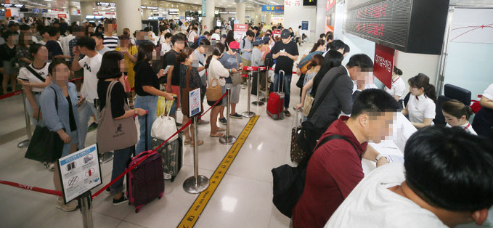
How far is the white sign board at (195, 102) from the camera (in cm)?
342.8
